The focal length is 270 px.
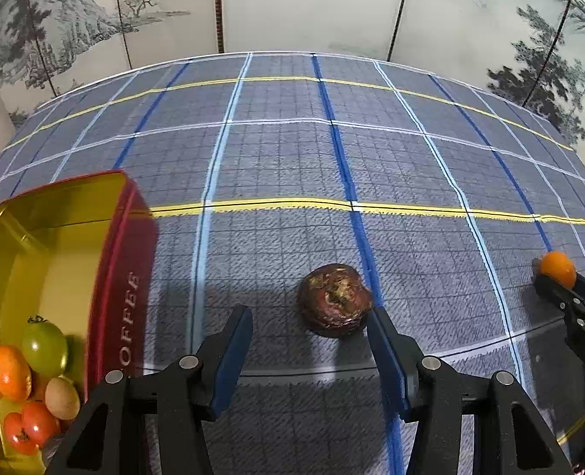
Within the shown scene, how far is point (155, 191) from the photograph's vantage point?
18.6cm

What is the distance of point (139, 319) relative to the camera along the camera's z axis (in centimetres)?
12.5

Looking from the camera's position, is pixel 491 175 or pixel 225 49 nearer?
pixel 491 175

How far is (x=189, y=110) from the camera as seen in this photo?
0.253m

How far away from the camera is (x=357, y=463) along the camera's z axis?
0.094 metres

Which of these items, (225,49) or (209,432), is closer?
(209,432)

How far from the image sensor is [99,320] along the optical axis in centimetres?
8.9

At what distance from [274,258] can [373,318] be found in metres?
0.073

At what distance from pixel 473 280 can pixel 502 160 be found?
0.645 feet

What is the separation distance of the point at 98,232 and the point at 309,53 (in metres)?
0.403

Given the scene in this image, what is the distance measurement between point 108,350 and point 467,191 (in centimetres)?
28.1

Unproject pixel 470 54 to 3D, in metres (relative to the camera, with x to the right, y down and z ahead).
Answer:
(0.517, -0.551, 0.505)

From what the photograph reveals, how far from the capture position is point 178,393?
61mm

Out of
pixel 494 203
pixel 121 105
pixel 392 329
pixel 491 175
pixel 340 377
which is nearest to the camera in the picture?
pixel 392 329

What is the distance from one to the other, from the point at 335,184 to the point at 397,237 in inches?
2.41

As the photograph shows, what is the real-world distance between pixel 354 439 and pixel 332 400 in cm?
2.5

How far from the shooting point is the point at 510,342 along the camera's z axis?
125 mm

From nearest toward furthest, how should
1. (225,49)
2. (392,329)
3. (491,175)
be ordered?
(392,329) → (491,175) → (225,49)

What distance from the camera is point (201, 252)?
159 mm

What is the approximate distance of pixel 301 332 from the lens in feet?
0.442

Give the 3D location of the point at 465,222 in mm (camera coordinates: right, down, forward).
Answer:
(139, -13, 179)

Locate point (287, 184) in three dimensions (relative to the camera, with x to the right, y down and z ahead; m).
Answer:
(-0.004, -0.039, 0.192)

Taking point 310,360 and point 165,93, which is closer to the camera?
point 310,360
